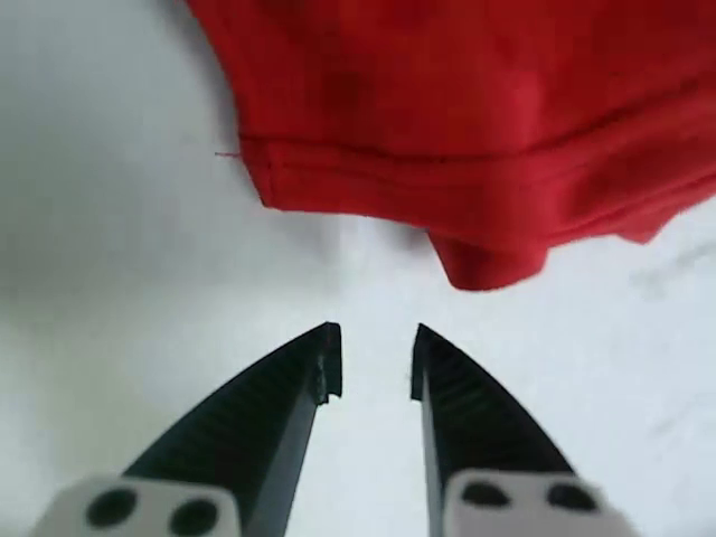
<question>depth of the spot at (250, 225)
In inches, please.</question>
<answer>5.4 in</answer>
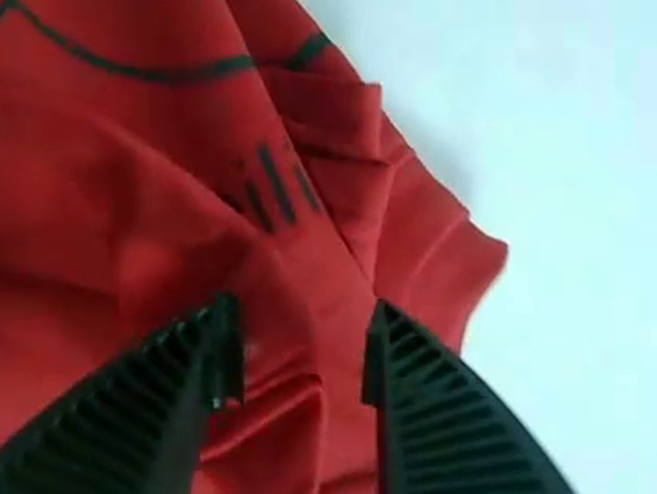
<question>depth of the red shirt located at (66, 143)
In inches, please.</question>
<answer>5.4 in</answer>
